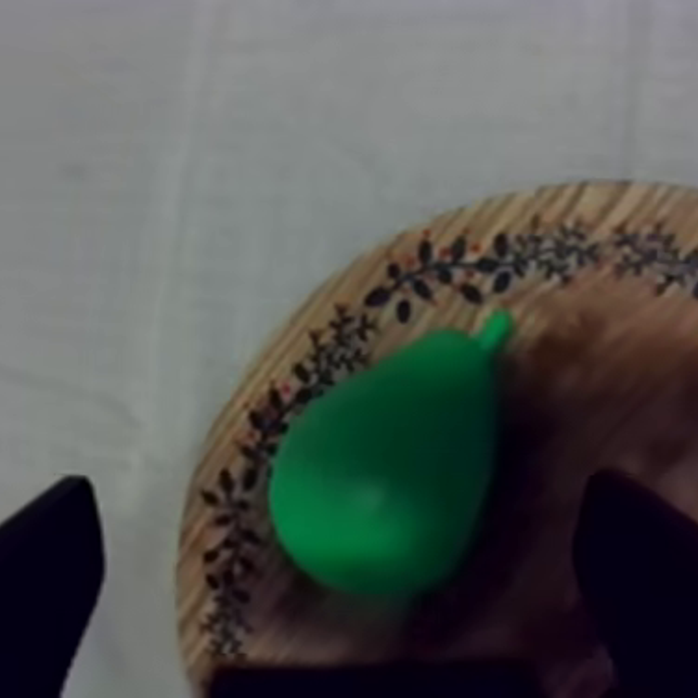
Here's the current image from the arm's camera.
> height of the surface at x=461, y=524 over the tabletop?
4.7 cm.
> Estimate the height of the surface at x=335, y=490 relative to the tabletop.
6.6 cm.
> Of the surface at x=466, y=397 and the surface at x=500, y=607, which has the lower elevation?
The surface at x=500, y=607.
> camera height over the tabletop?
24.6 cm.
